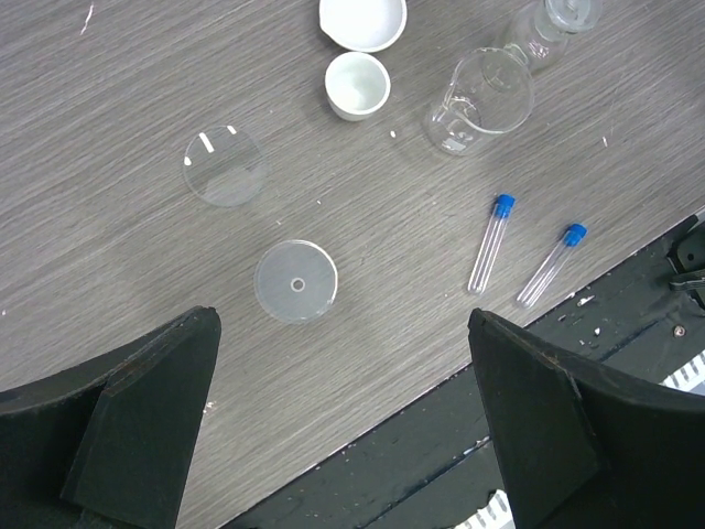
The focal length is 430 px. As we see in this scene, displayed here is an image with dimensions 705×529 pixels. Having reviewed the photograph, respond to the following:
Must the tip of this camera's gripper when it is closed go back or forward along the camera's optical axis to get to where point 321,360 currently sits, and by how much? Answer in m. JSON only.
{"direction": "forward", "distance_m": 0.184}

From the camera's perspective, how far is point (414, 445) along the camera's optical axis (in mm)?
342

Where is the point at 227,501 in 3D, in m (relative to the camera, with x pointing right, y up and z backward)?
(-0.095, -0.177, -0.323)

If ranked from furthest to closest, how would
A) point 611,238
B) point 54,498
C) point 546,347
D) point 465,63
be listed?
1. point 611,238
2. point 465,63
3. point 546,347
4. point 54,498

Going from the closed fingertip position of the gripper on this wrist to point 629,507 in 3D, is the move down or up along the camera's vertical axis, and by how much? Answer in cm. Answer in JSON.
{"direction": "down", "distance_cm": 2.1}

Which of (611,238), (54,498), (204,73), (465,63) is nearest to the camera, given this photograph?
(54,498)

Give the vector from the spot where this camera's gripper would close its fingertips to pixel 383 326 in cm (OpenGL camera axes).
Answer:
(2.7, -2.9, -19.1)

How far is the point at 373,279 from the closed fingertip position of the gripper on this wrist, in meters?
0.191

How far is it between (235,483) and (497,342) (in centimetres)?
27.7

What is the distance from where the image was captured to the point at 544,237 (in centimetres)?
35.9

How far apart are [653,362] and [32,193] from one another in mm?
511

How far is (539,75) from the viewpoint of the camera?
1.184 ft

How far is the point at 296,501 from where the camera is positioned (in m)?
0.329

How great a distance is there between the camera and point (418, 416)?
1.125ft

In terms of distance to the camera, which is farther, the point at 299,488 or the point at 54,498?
the point at 299,488

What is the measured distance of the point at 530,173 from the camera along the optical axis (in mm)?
358

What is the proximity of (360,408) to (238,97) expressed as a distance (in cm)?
25.6

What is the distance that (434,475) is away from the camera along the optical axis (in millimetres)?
344

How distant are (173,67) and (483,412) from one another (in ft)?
1.182

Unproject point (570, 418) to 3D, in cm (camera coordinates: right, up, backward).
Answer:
(4.2, -2.9, -8.3)

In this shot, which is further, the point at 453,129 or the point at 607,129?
the point at 607,129

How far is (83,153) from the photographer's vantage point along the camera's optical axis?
31.1 centimetres

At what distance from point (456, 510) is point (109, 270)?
325 mm

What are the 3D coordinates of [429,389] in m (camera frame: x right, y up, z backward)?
(0.060, -0.098, -0.345)

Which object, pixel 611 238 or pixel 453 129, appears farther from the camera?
pixel 611 238

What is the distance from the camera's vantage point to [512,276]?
355 mm

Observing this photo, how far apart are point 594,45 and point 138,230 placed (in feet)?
1.322
